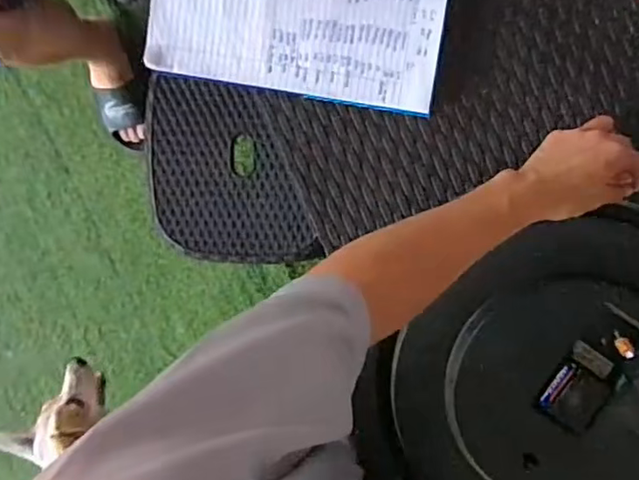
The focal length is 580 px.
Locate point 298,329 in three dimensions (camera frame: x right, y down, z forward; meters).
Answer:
(-0.009, 0.049, 0.322)

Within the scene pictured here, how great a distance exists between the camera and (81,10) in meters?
1.317

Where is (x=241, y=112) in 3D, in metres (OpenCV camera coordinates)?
(-0.104, -0.184, 0.866)

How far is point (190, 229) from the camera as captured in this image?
89.6cm

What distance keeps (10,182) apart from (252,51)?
983mm

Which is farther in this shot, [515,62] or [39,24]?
[39,24]

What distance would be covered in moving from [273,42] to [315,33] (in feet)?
0.137

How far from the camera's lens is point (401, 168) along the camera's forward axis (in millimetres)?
594

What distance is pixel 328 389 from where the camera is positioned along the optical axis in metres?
0.324

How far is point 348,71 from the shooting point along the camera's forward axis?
1.881ft

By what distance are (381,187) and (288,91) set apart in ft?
0.432

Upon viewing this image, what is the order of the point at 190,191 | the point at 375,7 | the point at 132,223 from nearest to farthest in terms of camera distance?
the point at 375,7, the point at 190,191, the point at 132,223

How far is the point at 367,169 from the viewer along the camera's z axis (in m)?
0.599

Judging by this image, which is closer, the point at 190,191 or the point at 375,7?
the point at 375,7

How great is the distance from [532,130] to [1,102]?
1190 mm

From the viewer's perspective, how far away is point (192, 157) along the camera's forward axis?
891mm

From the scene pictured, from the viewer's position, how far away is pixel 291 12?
1.889ft

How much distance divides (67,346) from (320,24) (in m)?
1.083

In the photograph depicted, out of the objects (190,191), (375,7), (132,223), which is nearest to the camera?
(375,7)

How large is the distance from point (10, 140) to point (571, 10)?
1.213 m

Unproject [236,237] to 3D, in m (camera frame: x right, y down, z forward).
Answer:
(-0.116, -0.003, 0.890)

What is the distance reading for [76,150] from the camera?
4.407 feet
